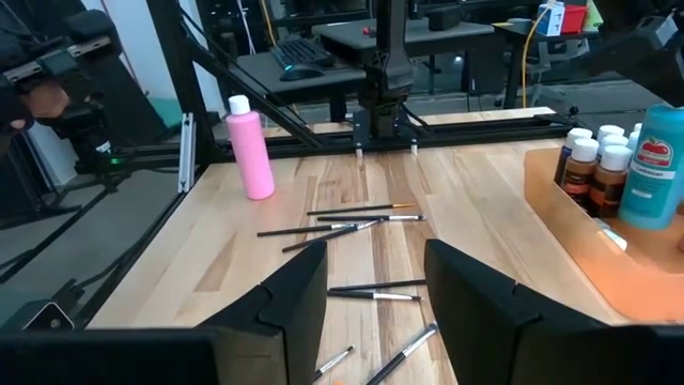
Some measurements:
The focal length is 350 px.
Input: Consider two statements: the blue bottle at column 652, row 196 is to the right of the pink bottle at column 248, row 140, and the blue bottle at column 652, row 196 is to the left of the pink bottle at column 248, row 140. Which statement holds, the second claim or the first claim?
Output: The first claim
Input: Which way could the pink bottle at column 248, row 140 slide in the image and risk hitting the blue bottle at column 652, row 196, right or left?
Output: Right
